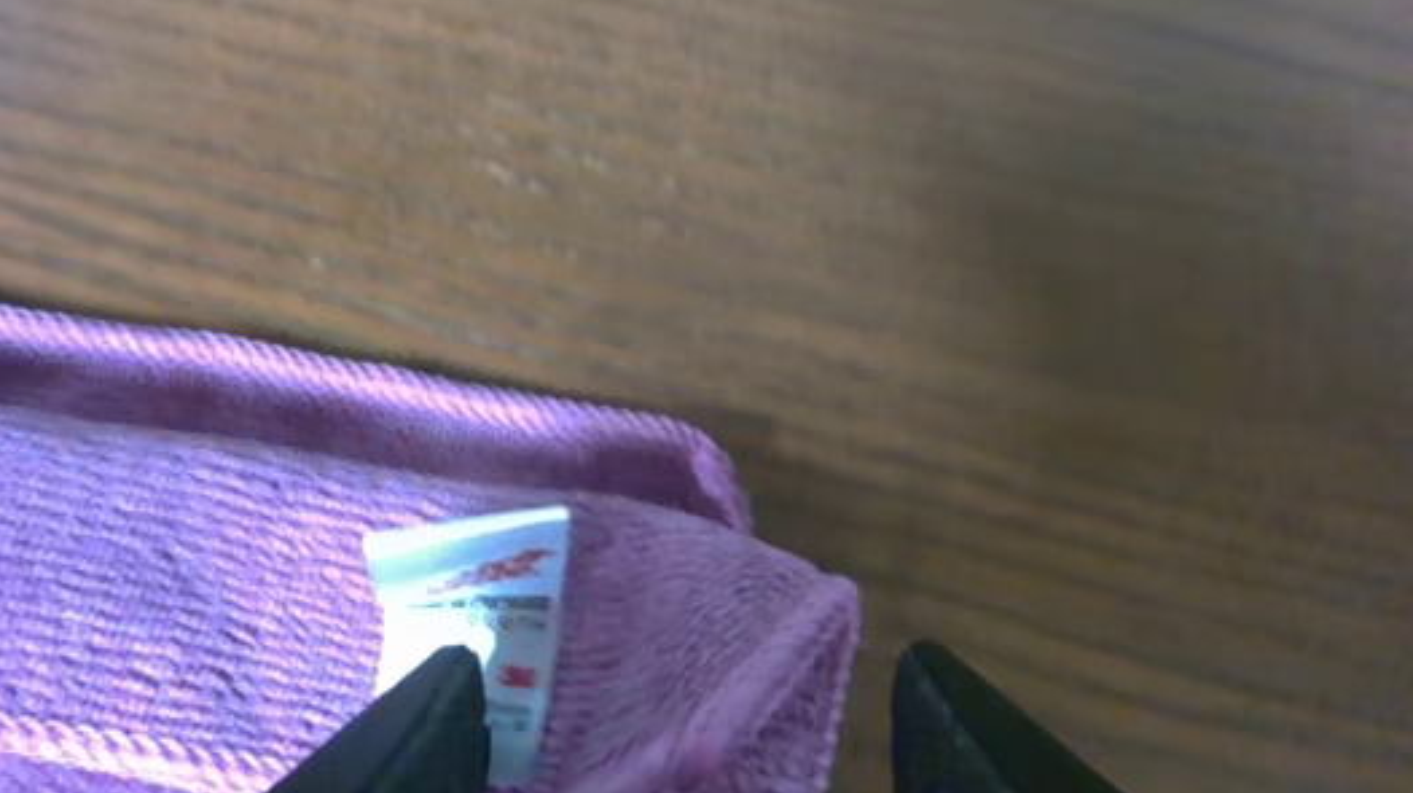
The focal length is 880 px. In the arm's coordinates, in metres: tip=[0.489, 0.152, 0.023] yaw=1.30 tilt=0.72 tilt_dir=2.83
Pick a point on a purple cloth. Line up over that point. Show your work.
Purple cloth: pixel (114, 487)
Going straight down, the gripper lands at: (673, 710)
Gap right in the picture ≈ -0.081 m
Gap up in the picture ≈ 0.028 m
Picture right, in the arm's axes = (cos(yaw), sin(yaw)) = (cos(1.30), sin(1.30)) = (0.267, 0.964)
Picture up, in the arm's axes = (-sin(yaw), cos(yaw)) = (-0.964, 0.267)
Move = gap right * picture right + gap up * picture up = -0.081 * (0.267, 0.964) + 0.028 * (-0.964, 0.267) = (-0.049, -0.071) m
New position = tip + move = (0.489, 0.152) + (-0.049, -0.071) = (0.440, 0.081) m
Distance to move = sqrt((-0.049)^2 + (-0.071)^2) = 0.086 m
Lined up before moving (within 0.02 m)? 0.086 >= 0.02, so no
